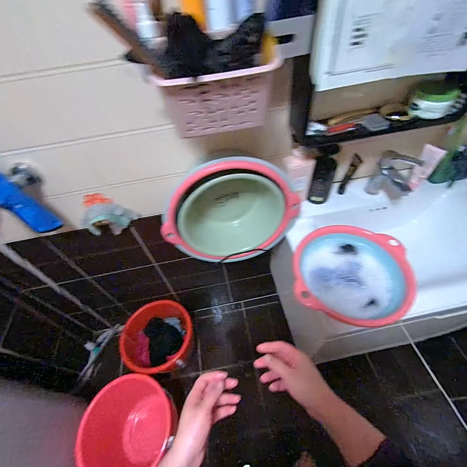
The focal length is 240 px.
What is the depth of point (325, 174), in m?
0.740
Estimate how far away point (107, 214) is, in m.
0.742
